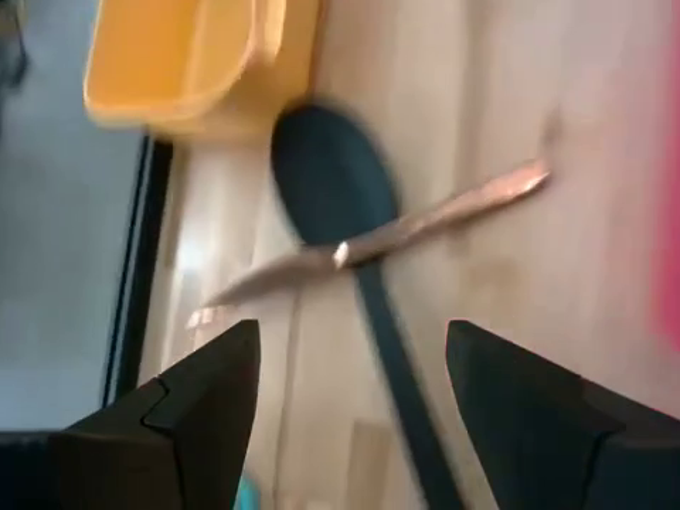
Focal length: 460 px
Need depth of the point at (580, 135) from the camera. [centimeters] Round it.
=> 23cm.
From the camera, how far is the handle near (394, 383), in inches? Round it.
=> 9in.
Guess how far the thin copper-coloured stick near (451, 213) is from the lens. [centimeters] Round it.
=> 25cm.
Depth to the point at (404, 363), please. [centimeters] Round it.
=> 23cm.
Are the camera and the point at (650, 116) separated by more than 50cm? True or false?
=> False.
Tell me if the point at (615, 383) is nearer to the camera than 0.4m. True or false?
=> True.
